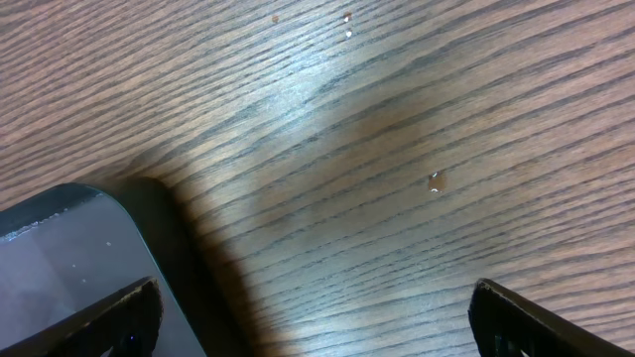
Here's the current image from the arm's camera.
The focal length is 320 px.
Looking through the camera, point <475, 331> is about 3.6 inches away.
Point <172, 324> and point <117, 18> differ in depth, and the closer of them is point <117, 18>.
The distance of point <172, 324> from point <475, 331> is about 6.5 inches.
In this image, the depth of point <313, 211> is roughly 6.5 inches.
